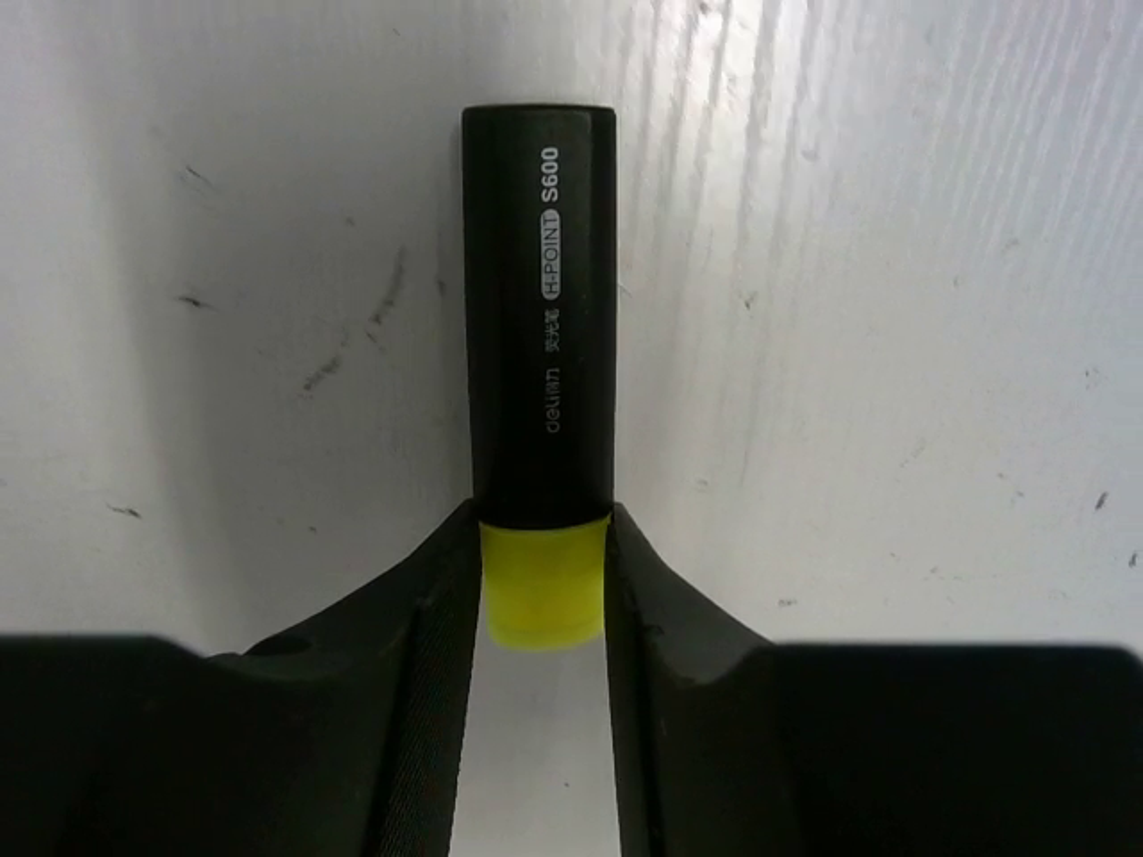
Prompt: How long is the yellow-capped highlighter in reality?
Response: about 9.8 centimeters

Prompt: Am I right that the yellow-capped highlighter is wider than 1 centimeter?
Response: yep

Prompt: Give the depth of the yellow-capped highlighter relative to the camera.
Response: about 10.7 centimeters

